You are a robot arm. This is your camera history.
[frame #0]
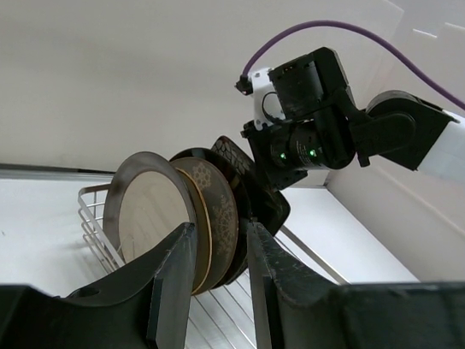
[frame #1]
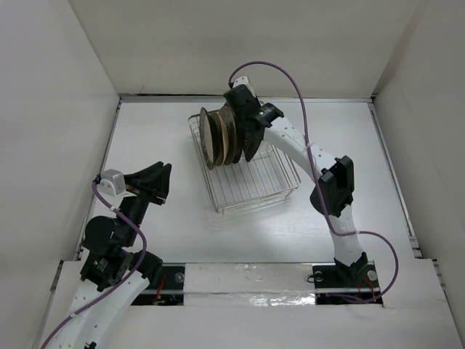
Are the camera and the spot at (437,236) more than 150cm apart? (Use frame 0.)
No.
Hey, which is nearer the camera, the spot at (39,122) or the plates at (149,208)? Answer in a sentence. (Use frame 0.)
Looking at the spot at (39,122) and the plates at (149,208), the camera sits closer to the plates at (149,208).
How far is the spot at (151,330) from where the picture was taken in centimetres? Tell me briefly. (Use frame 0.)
The scene depth at the spot at (151,330) is 7.6cm.
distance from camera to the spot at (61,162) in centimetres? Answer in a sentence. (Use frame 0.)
In camera coordinates, the spot at (61,162) has a depth of 71.1cm.
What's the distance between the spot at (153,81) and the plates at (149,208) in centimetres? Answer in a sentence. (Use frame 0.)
In the real scene, the spot at (153,81) and the plates at (149,208) are separated by 33.8cm, point to point.
